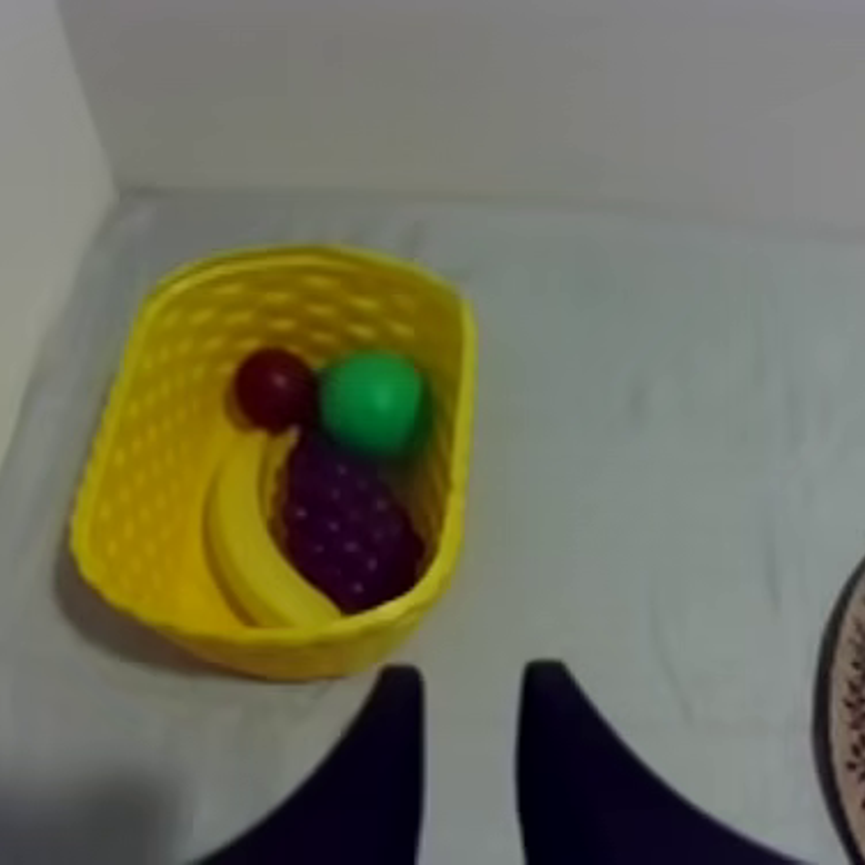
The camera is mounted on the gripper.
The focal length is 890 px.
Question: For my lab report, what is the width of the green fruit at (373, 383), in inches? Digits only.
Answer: 2.4

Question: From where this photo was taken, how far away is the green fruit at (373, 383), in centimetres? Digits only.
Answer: 49.4

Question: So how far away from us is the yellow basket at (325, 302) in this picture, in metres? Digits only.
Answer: 0.514

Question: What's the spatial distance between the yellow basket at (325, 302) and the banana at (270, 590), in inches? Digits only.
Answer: 6.7

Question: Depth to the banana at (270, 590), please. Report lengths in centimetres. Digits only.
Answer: 46.4

